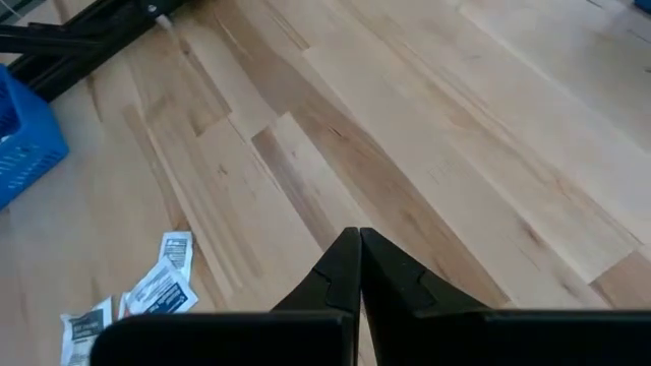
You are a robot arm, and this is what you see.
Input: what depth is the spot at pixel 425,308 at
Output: 5.8 cm, roughly.
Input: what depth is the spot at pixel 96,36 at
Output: 37.9 cm, roughly.
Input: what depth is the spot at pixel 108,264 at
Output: 30.4 cm, roughly.
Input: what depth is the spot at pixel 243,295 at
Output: 26.4 cm, roughly.
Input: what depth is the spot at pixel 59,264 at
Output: 31.7 cm, roughly.
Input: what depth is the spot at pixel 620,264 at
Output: 21.0 cm, roughly.
